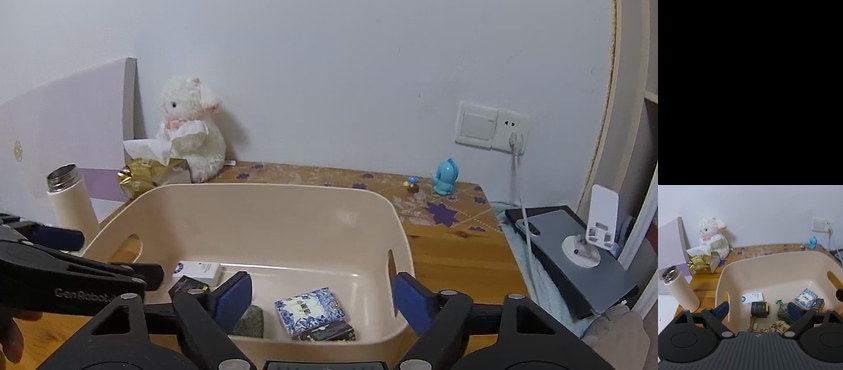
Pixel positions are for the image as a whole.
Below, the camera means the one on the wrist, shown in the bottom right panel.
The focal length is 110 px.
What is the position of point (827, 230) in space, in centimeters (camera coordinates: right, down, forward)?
(49.7, -31.1, 50.4)

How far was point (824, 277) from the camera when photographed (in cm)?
26.8

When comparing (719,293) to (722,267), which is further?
(722,267)

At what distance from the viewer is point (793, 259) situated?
285 millimetres

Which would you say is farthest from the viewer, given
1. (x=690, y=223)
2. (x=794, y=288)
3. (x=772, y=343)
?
(x=690, y=223)

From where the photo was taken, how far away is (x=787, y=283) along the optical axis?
33.6 cm

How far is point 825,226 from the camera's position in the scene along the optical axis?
49.1 centimetres

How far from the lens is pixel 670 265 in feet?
1.918

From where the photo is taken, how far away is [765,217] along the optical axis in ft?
1.652

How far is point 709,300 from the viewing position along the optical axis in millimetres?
340

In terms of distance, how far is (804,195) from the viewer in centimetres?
39.0

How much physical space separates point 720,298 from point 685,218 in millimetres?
594

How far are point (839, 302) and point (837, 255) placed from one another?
0.488 m

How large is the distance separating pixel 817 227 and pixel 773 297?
1.759 feet

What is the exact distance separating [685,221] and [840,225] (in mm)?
1018

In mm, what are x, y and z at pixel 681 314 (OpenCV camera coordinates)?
(-67, 34, 82)

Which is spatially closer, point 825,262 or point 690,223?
point 825,262
